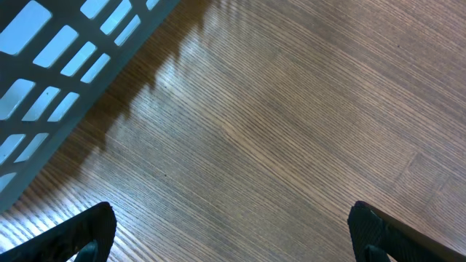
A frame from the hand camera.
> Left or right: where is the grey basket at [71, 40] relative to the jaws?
Left
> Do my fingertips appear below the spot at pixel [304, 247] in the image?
No
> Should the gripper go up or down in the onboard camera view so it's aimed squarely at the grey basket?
Up
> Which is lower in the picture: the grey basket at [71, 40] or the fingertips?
The fingertips
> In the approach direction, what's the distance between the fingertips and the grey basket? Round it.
~8 cm
